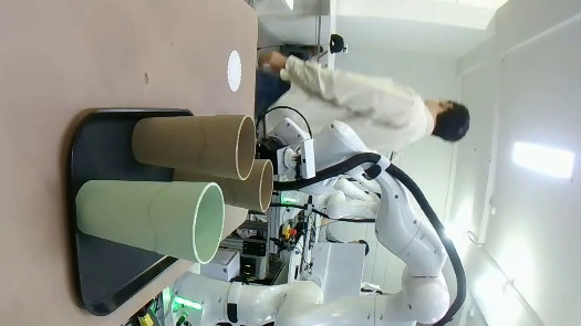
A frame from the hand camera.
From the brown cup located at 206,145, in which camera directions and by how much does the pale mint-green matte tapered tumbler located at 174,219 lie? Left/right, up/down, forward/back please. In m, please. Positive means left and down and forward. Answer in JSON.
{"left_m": 0.018, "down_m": 0.088, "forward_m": -0.103}
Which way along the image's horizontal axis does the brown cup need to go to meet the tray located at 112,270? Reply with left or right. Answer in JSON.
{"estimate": "left"}
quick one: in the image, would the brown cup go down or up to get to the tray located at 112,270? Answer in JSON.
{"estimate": "down"}
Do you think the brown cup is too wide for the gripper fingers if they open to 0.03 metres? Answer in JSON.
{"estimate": true}
